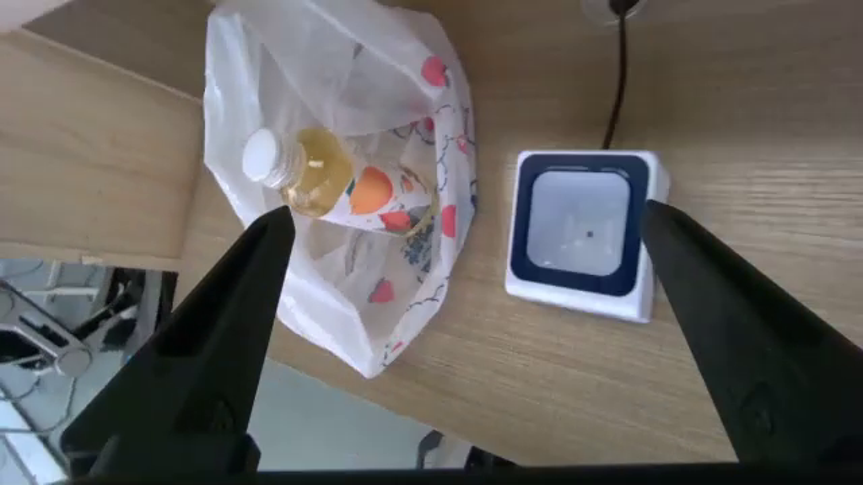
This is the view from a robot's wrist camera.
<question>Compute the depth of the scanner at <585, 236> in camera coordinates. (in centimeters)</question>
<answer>~28.7 cm</answer>
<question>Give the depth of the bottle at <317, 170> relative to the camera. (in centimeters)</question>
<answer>~32.0 cm</answer>
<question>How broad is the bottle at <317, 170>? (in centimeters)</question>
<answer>~5.6 cm</answer>
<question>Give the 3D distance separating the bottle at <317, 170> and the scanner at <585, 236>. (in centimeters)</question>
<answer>~19.2 cm</answer>
